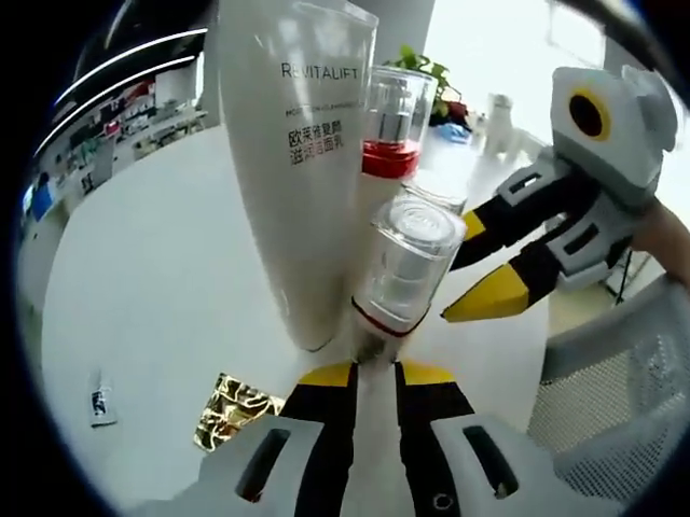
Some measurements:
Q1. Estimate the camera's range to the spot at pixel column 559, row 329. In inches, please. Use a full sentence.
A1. The distance between the lens and the spot at pixel column 559, row 329 is 7.2 inches.

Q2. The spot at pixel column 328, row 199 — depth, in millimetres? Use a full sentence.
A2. The spot at pixel column 328, row 199 is at a depth of 65 millimetres.

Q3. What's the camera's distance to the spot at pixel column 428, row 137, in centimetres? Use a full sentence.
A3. The range from the camera to the spot at pixel column 428, row 137 is 69.4 centimetres.

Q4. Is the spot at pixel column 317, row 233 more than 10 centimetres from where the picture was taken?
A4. No

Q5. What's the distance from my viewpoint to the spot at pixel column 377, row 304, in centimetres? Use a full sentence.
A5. Seen from the camera, the spot at pixel column 377, row 304 lies at a depth of 7.8 centimetres.

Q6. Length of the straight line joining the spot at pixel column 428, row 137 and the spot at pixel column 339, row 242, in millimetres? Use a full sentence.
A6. The straight-line distance between the spot at pixel column 428, row 137 and the spot at pixel column 339, row 242 is 791 millimetres.

